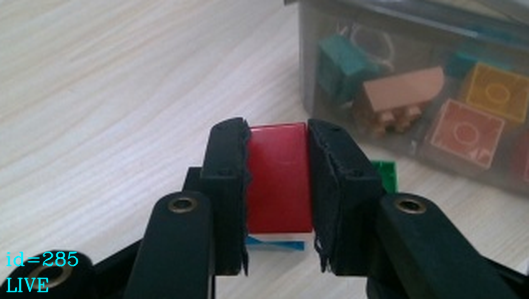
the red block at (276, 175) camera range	10.2 cm
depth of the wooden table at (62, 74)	25.9 cm
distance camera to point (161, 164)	23.2 cm
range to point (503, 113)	19.2 cm
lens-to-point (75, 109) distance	24.8 cm
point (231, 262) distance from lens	8.2 cm
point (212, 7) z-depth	28.1 cm
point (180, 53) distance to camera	26.4 cm
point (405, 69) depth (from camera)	17.0 cm
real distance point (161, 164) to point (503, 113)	19.8 cm
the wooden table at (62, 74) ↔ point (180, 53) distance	9.1 cm
